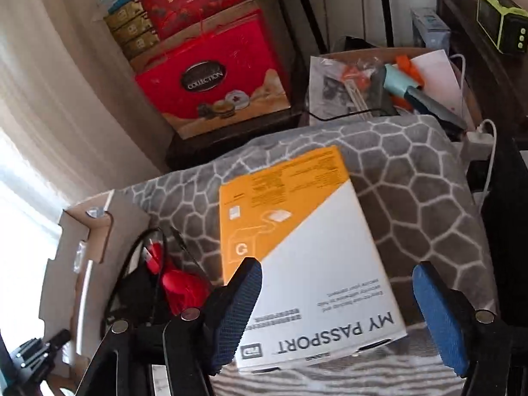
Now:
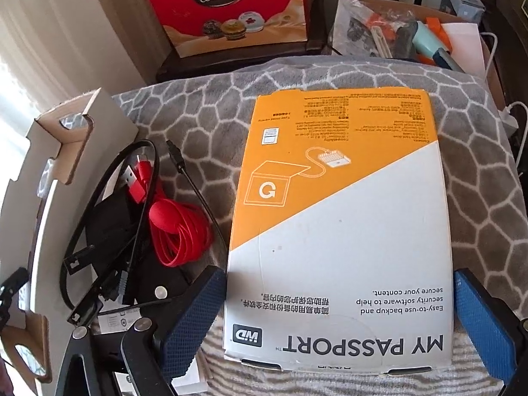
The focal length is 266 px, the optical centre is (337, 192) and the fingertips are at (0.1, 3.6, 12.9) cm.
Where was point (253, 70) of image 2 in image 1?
[232, 156]
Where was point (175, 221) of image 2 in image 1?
[182, 285]
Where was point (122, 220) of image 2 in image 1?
[145, 287]
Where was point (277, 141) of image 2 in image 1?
[240, 215]
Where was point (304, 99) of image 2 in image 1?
[252, 180]
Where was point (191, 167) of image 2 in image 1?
[192, 244]
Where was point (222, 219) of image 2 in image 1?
[217, 280]
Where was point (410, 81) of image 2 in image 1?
[355, 139]
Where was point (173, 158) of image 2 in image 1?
[176, 240]
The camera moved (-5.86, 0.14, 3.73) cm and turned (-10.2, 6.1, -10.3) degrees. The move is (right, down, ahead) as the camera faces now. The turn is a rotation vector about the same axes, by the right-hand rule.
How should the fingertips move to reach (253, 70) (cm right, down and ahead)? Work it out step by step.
In image 1: (232, 156)
Lens distortion: significant, but it mostly cancels in the depth
With the camera's turn undone = (232, 156) rotated by (10.2, -6.1, 10.3) degrees = (205, 80)
Disparity in x = 205 − 253 = -48 px
Pixels from centre = 205 − 337 = -132 px
Depth = (focal length × move right − pixels from centre × move ahead) ÷ disparity = (266 × (-5.86) − (-132) × 3.73) ÷ (-48) = (-1558.76 − (-492.36)) ÷ (-48) = -1066.4 ÷ (-48) = 22.2 cm
Right of the camera ≈ -7.9 cm
Down from the camera ≈ -11.4 cm
Offset = (right, down, depth) − fingertips = (-7.9, -11.4, 22.2) − (0.1, 3.6, 12.9) = (-8.0, -15.0, 9.3) cm
Between the fingers? no
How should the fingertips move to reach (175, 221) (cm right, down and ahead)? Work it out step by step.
In image 1: (182, 285)
Lens distortion: too large to triangulate
Depth ≈ 13.4 cm
Right of the camera ≈ -9.4 cm
Down from the camera ≈ 1.7 cm
Offset = (right, down, depth) − fingertips = (-9.4, 1.7, 13.4) − (0.1, 3.6, 12.9) = (-9.5, -1.9, 0.5) cm
Between the fingers? no
